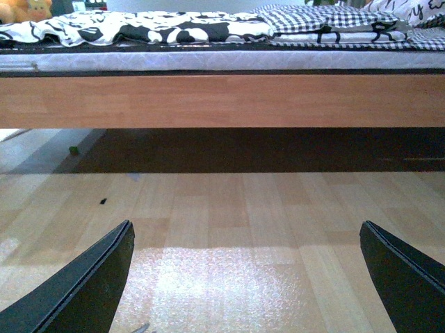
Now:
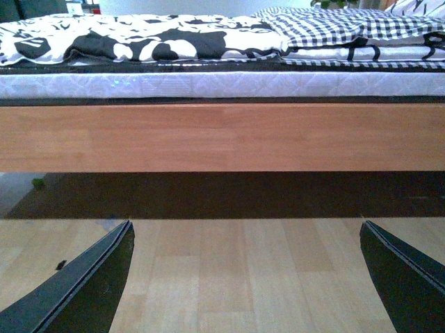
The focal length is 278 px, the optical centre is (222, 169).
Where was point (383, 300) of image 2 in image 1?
[383, 296]
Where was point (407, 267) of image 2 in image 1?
on the gripper
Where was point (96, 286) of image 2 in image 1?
on the gripper
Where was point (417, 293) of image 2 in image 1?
on the gripper
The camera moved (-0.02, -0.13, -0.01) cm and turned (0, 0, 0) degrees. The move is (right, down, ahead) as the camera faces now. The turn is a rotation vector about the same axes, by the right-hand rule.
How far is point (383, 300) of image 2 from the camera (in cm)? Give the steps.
Same point in image 1: (383, 296)
Lens distortion: small
Without the rotation = (383, 296) rotated by (0, 0, 0) degrees = (383, 296)
Parallax in y = 296 - 300 = -4 px, too small to triangulate
Depth by eye ≈ 8.8 cm
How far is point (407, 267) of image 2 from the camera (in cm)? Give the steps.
Same point in image 1: it moves with the camera, so can't triangulate
Depth by eye ≈ 7.7 cm
